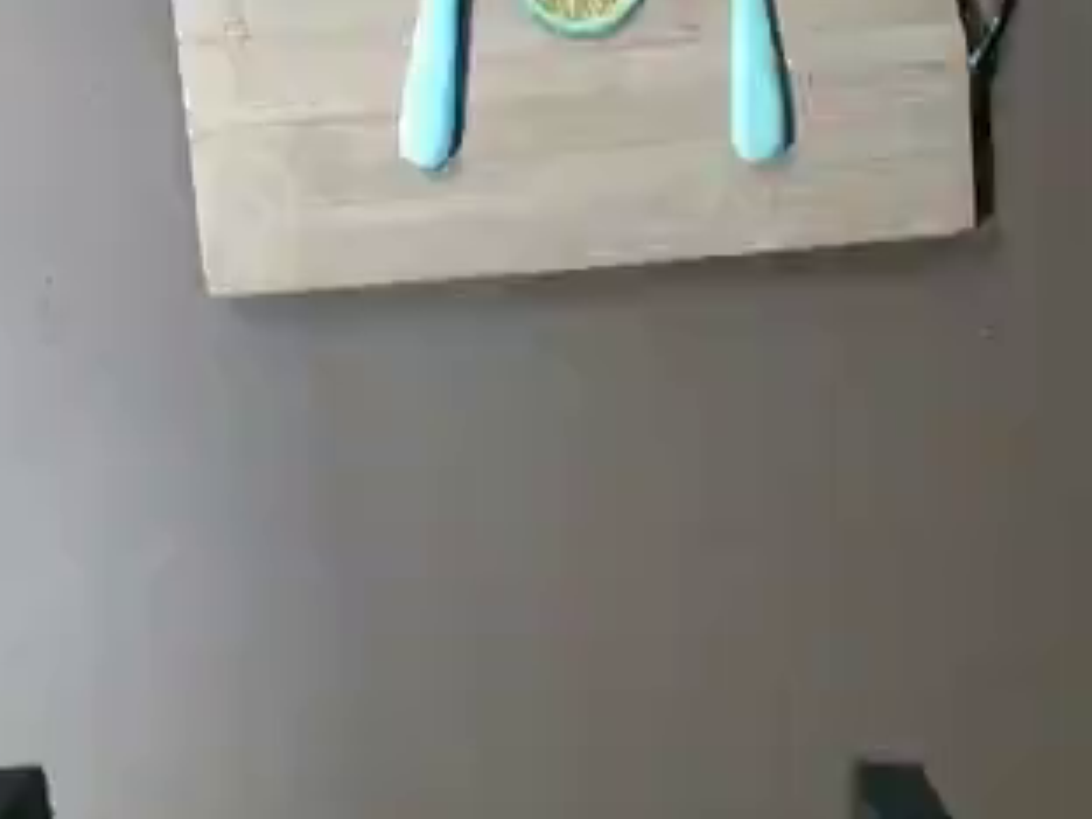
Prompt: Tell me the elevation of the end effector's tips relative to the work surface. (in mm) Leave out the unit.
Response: 447

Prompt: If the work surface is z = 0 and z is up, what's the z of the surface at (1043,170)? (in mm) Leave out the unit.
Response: 0

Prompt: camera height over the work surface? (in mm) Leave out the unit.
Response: 596

